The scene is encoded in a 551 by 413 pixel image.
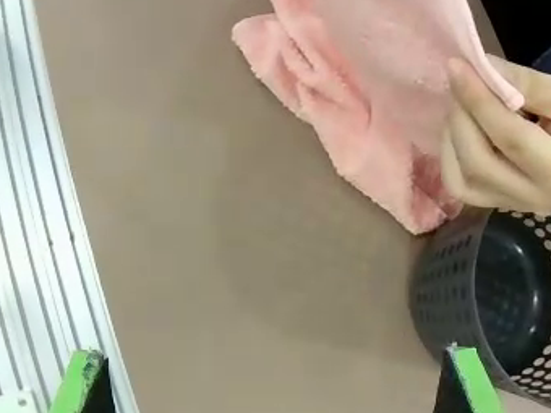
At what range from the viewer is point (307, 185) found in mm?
670

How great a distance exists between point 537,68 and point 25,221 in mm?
697

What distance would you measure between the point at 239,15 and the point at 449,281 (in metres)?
0.41

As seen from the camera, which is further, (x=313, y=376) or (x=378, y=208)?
(x=378, y=208)

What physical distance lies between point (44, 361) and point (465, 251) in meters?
0.53

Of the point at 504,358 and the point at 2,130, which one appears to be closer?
the point at 504,358

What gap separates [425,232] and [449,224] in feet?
0.23

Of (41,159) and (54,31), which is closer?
(54,31)

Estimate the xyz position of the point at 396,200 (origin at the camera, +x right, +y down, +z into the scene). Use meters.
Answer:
(0.144, -0.008, 0.686)

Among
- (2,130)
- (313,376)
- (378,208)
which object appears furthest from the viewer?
(2,130)

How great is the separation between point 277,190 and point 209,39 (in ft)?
0.66

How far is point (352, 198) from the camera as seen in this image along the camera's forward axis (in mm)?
680

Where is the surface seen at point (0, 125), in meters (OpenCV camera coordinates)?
(-0.383, -0.114, 0.750)

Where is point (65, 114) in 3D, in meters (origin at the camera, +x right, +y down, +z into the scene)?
(-0.237, -0.105, 0.628)

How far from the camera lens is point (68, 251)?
0.74 meters

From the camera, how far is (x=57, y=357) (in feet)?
2.31

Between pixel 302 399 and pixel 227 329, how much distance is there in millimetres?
114

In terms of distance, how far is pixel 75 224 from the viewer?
0.74 metres

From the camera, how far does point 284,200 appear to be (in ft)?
2.17

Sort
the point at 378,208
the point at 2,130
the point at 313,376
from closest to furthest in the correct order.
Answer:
the point at 313,376
the point at 378,208
the point at 2,130

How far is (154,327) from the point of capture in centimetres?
60.3

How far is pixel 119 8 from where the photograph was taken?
66.6 cm

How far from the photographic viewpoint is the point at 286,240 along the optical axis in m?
0.65
